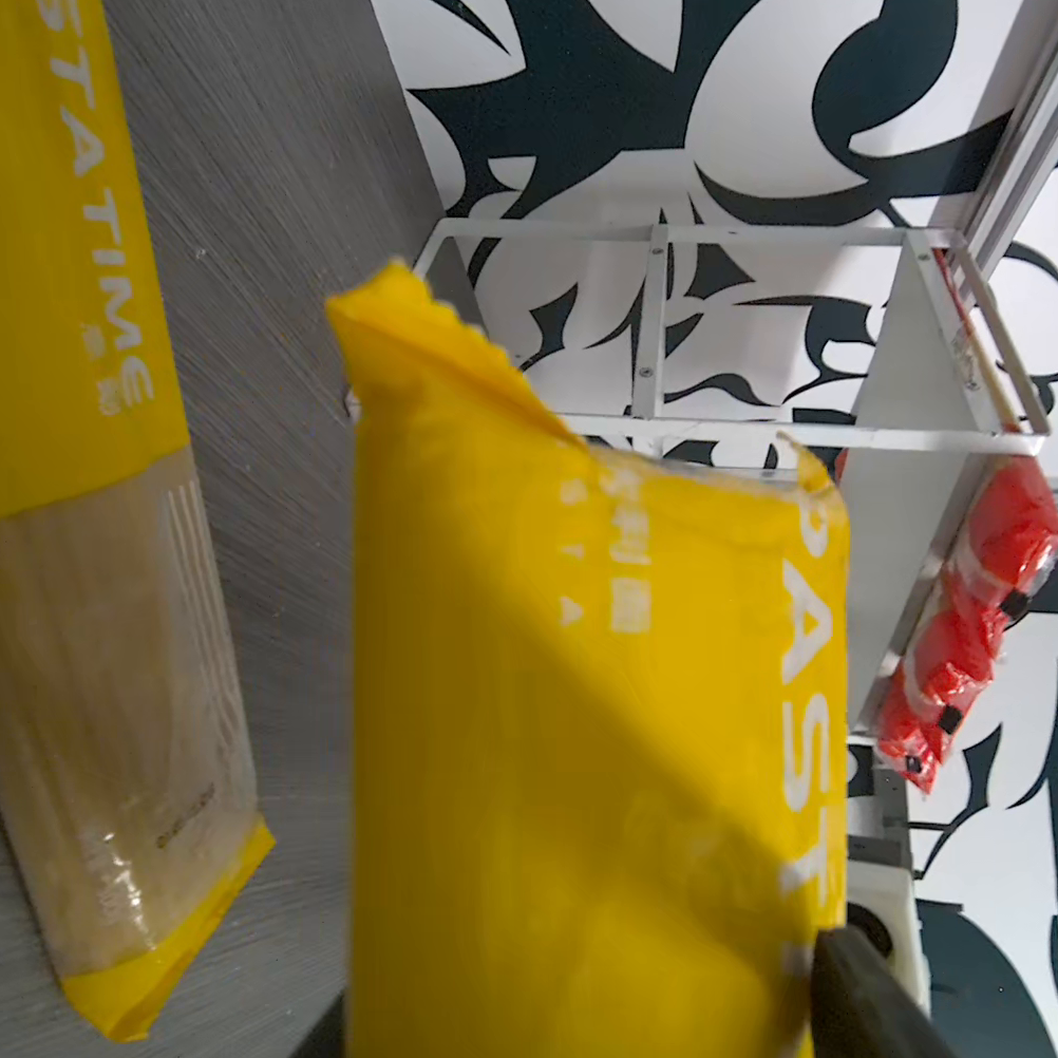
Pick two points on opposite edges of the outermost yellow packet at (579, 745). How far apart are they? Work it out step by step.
Actual size ≈ 5.9 cm
Edge pixels: (356, 749), (843, 741)
Apparent size = sqrt((843 - 356)^2 + (749 - 741)^2) = 487 px
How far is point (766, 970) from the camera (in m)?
0.08
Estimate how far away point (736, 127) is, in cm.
49.5
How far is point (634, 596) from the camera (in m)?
0.08
